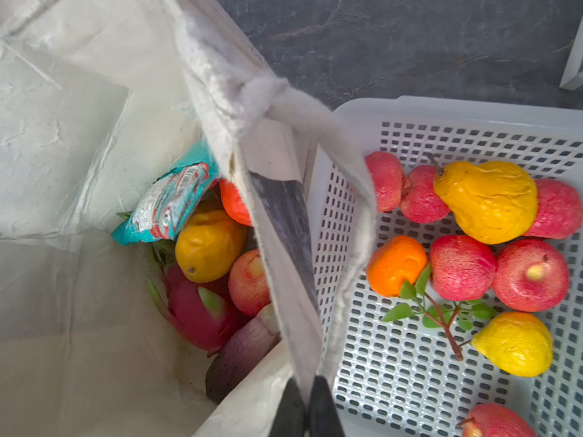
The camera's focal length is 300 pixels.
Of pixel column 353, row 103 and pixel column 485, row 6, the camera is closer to pixel column 353, row 103.
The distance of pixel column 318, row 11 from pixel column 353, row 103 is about 0.198 meters.
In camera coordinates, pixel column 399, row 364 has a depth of 0.332 meters.
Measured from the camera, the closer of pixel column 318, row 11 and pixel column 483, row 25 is pixel column 483, row 25.
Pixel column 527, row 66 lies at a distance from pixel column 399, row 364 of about 0.336 meters.
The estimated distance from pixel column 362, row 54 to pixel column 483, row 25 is 0.134 meters.
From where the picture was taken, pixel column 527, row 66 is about 0.319 meters away.
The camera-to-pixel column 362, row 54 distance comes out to 0.372 meters.
